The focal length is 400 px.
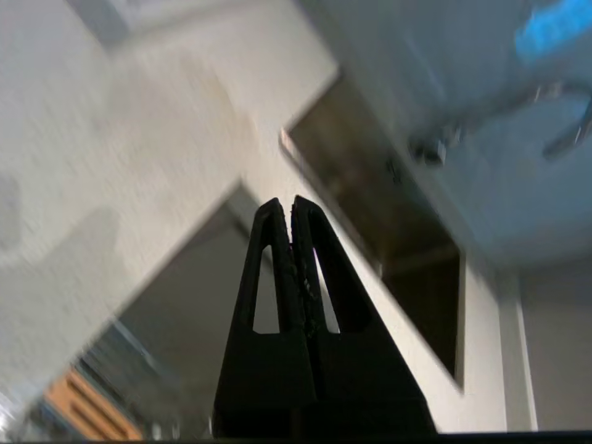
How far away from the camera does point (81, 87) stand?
24.9cm

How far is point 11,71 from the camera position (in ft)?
0.72

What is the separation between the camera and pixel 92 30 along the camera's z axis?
26.7 centimetres

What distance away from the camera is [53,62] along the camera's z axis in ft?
0.79

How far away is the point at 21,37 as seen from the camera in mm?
229

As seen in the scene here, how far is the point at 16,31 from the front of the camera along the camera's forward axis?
0.23m

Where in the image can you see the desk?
[68,153]
